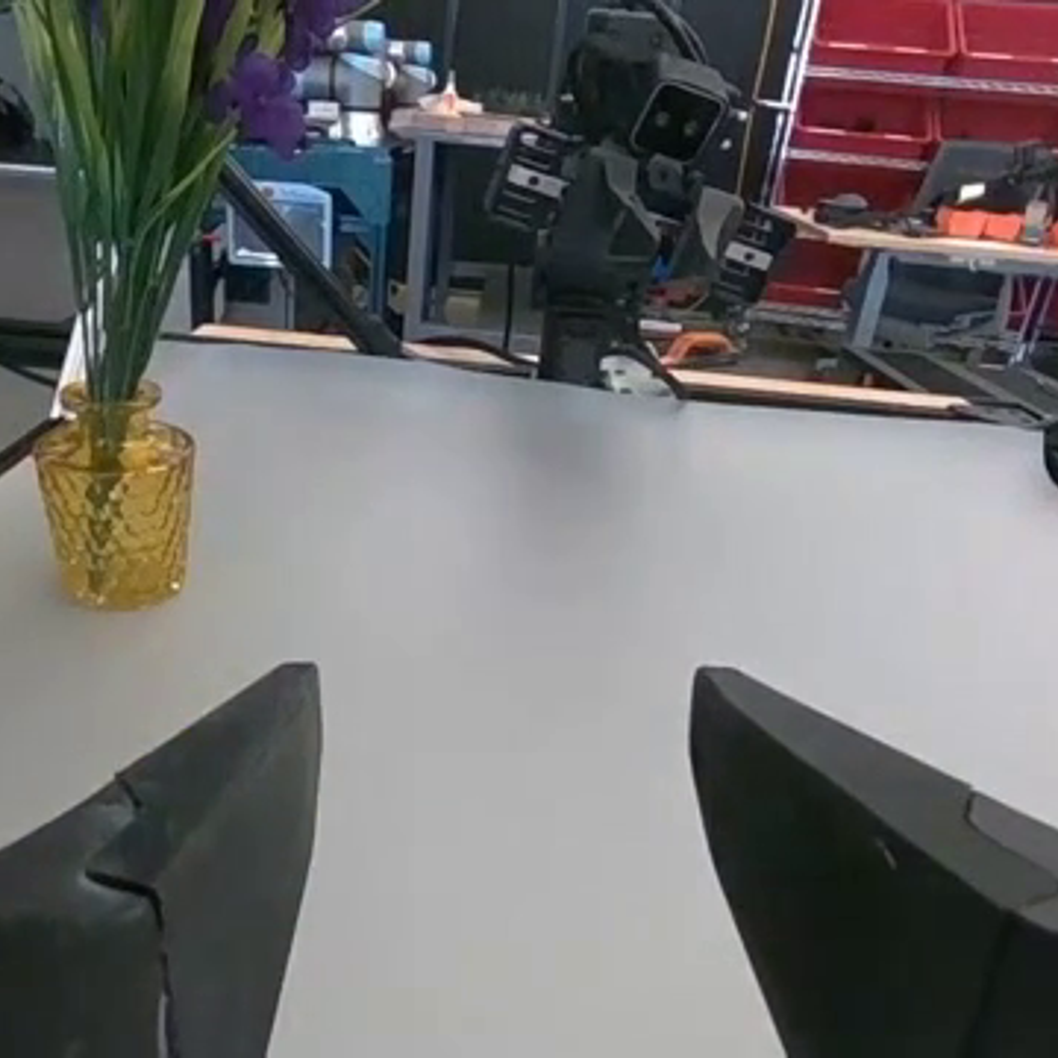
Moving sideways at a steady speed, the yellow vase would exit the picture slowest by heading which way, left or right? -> Right
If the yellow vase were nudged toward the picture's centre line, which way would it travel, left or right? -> Right
